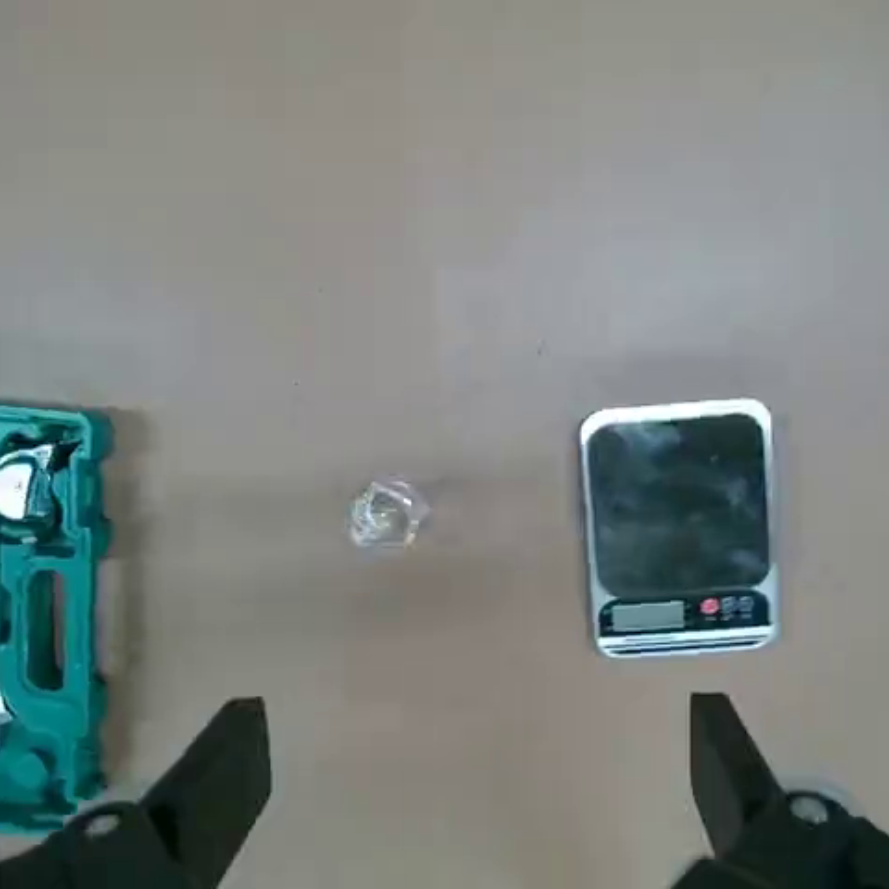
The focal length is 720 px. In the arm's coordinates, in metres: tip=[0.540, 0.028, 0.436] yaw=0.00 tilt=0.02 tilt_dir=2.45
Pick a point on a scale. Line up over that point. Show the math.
Scale: pixel (678, 525)
Going straight down, the gripper lands at: (524, 459)
Gap right in the image ≈ 0.121 m
Gap up in the image ≈ -0.049 m
Image right, in the arm's axes = (cos(yaw), sin(yaw)) = (cos(0.00), sin(0.00)) = (1.000, 0.000)
Image up, in the arm's axes = (-sin(yaw), cos(yaw)) = (0.000, 1.000)
Move = gap right × image right + gap up × image up = 0.121 × (1.000, 0.000) + (-0.049) × (0.000, 1.000) = (0.121, -0.049) m
Goal = tip + move = (0.540, 0.028) + (0.121, -0.049) = (0.661, -0.021) m
Distance to move = √(0.121² + (-0.049)²) = 0.131 m
Lined up before the move (within 0.02 m)? 0.131 ≥ 0.02, so no
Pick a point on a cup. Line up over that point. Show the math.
Cup: pixel (386, 513)
Going straight down, the gripper lands at: (524, 459)
Gap right in the image ≈ -0.114 m
Gap up in the image ≈ -0.045 m
Image right, in the arm's axes = (cos(yaw), sin(yaw)) = (cos(0.00), sin(0.00)) = (1.000, 0.000)
Image up, in the arm's axes = (-sin(yaw), cos(yaw)) = (0.000, 1.000)
Move = gap right × image right + gap up × image up = -0.114 × (1.000, 0.000) + (-0.045) × (0.000, 1.000) = (-0.114, -0.045) m
Goal = tip + move = (0.540, 0.028) + (-0.114, -0.045) = (0.426, -0.017) m
Distance to move = √((-0.114)² + (-0.045)²) = 0.123 m
Lined up before the move (within 0.02 m)? 0.123 ≥ 0.02, so no
